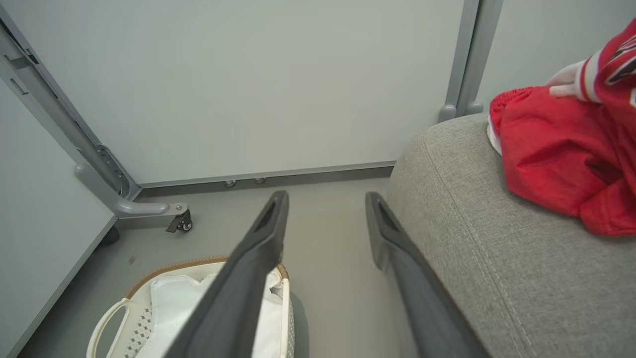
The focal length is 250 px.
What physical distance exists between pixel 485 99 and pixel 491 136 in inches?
15.53

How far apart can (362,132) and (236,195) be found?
0.451 metres

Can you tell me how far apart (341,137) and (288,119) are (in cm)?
14.9

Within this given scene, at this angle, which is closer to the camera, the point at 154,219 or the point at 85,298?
the point at 85,298

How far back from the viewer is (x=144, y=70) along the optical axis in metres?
0.544

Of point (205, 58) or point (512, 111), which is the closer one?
point (512, 111)

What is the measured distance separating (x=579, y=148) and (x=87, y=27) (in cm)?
80.6

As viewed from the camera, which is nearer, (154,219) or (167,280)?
(167,280)

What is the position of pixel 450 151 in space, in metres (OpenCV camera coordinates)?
(0.164, -0.033, 0.299)

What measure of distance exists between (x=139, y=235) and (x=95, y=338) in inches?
16.91

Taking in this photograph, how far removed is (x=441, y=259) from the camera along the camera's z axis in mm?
234

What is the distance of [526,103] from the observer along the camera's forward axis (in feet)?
0.726

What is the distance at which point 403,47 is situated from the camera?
51.1 centimetres

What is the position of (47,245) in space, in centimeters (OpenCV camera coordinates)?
(-59.0, 14.6, 49.8)

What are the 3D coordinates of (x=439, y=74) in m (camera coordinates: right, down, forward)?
(0.277, -0.234, 0.544)

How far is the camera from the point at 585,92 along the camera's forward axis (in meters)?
0.175

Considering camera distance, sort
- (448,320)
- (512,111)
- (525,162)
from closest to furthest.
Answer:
1. (448,320)
2. (525,162)
3. (512,111)

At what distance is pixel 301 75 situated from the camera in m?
0.551

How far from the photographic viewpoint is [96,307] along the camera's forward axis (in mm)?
559

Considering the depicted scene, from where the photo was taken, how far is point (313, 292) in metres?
0.520

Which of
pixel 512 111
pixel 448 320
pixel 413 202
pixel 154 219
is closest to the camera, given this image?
pixel 448 320

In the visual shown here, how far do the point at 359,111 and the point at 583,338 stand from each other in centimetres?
54.0

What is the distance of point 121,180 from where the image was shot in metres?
0.741
